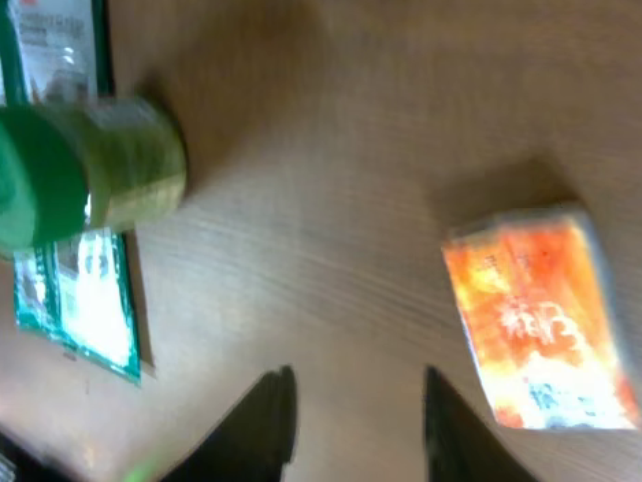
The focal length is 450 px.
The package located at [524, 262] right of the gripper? yep
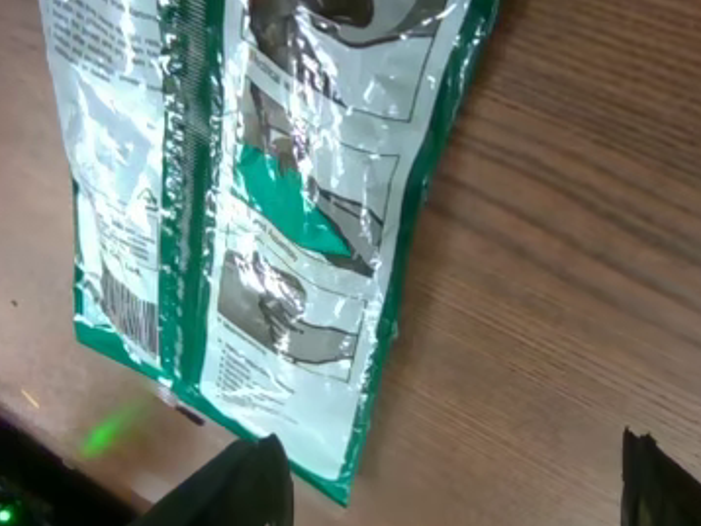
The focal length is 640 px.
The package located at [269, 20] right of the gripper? nope
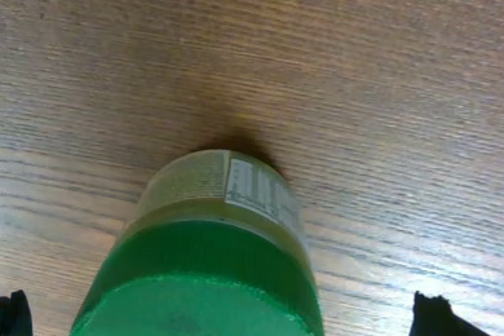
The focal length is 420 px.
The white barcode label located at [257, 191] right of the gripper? yep
